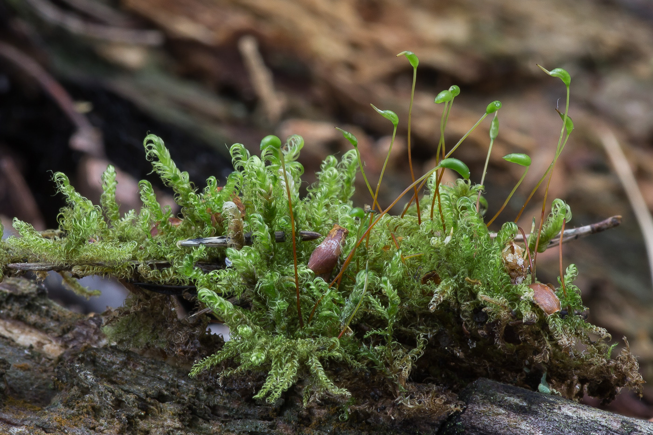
Prompt: Camera-to-thin twig @ column 104, row 264 range? Roughly is fine.
Response: 44 mm

